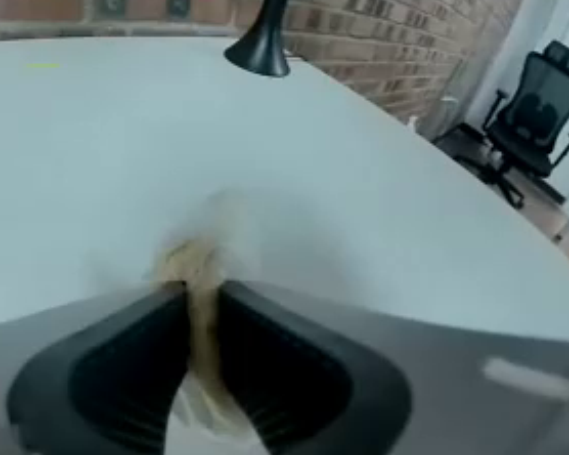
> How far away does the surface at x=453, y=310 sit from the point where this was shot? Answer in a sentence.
The estimated depth of the surface at x=453, y=310 from the camera is 8.6 inches.
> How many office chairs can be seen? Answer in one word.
One
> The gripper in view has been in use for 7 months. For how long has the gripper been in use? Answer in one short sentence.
The gripper has been in use for 7 months.
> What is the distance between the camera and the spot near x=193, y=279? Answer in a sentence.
The photo places the spot near x=193, y=279 at a depth of 4.7 inches.
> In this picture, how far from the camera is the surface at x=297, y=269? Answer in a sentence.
In this image, the depth of the surface at x=297, y=269 is roughly 7.5 inches.
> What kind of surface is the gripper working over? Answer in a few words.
A plain white tabletop
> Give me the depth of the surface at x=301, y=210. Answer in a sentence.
Seen from the camera, the surface at x=301, y=210 lies at a depth of 8.9 inches.
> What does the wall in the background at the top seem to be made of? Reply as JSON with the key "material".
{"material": "brick"}
